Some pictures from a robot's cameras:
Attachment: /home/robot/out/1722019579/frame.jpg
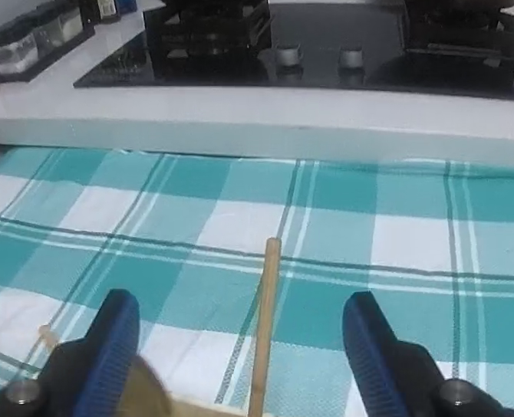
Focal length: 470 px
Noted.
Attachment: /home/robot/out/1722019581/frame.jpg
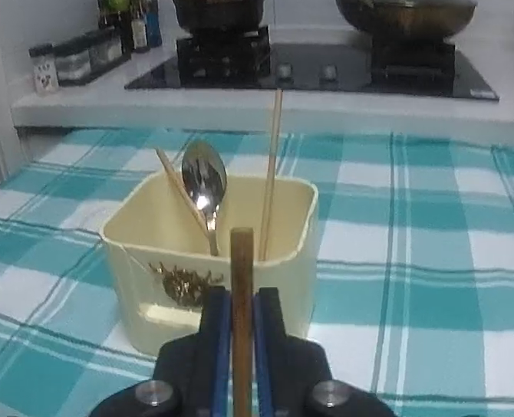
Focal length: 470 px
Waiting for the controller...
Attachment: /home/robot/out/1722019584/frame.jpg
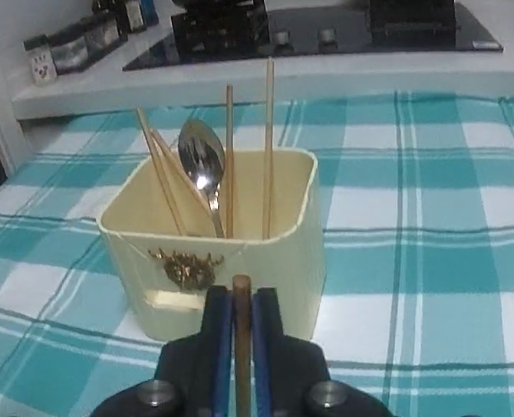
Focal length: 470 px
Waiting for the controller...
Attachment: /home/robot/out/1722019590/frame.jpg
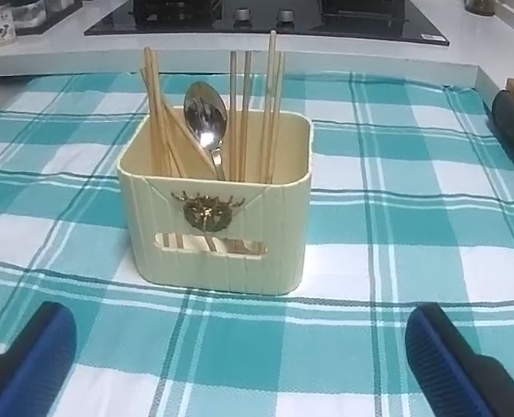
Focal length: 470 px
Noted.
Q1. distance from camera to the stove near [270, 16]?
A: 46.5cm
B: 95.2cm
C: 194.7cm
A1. B

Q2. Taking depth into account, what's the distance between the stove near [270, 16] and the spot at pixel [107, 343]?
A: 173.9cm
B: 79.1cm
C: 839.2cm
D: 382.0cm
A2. B

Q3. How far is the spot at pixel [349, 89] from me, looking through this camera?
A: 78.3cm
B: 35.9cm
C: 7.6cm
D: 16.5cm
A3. A

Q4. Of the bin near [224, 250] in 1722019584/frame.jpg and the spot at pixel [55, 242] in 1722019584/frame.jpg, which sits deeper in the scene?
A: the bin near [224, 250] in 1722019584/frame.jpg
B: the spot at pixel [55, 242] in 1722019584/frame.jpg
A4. B

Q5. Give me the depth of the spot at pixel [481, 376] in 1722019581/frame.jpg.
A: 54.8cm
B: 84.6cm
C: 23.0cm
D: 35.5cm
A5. D

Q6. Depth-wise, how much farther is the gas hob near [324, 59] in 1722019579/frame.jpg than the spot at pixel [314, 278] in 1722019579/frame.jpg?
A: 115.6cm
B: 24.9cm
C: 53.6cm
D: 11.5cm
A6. B

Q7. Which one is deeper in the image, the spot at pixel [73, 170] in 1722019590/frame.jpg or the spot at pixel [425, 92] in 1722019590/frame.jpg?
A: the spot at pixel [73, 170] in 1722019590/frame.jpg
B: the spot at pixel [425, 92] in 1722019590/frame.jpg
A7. B

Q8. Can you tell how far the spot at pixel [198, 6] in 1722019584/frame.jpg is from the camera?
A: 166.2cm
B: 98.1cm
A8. B

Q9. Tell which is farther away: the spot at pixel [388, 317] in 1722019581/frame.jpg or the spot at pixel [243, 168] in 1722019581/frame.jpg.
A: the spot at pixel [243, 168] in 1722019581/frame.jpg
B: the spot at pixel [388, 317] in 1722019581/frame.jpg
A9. A

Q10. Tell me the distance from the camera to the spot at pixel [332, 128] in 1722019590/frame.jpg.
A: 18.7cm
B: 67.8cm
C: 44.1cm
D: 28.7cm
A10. B

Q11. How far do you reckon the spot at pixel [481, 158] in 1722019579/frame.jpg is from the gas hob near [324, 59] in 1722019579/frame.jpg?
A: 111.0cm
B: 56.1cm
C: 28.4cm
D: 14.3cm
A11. C

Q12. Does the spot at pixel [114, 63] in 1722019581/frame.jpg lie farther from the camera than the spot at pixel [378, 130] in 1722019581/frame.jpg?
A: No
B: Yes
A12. B

